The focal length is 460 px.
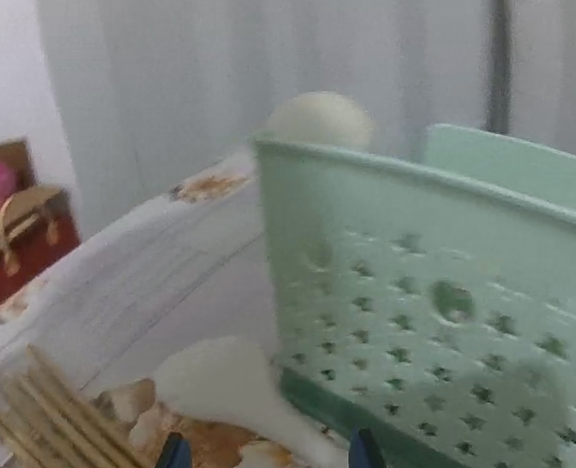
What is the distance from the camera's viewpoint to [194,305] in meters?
0.32

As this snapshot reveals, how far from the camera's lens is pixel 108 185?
1.23 m

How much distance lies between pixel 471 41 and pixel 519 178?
0.80 m

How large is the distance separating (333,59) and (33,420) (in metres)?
0.91

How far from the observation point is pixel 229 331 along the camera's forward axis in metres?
0.29

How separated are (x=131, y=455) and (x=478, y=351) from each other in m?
0.17

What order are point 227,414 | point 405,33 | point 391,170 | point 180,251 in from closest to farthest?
point 391,170 → point 227,414 → point 180,251 → point 405,33

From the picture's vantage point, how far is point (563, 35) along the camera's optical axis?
685mm

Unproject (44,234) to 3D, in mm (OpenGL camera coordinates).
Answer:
(-643, 26, -1096)

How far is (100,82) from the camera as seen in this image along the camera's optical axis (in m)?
1.14

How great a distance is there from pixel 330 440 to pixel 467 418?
0.08 meters

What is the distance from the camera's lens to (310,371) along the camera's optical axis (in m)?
0.21

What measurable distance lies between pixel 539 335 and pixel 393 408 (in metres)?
0.08

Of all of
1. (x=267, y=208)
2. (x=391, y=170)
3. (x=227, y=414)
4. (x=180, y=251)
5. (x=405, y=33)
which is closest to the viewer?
(x=391, y=170)

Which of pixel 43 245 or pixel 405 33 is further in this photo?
pixel 43 245

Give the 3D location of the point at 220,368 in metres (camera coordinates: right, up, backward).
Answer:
(-0.040, -0.077, -0.255)

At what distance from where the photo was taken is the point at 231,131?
44.61 inches

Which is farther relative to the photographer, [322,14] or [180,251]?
[322,14]

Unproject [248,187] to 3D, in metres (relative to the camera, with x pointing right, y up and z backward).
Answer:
(-0.045, 0.055, -0.526)

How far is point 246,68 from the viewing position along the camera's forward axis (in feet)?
3.42

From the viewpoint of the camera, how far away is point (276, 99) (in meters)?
1.05

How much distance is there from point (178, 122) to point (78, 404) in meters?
1.05

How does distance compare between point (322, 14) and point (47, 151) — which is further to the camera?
point (47, 151)
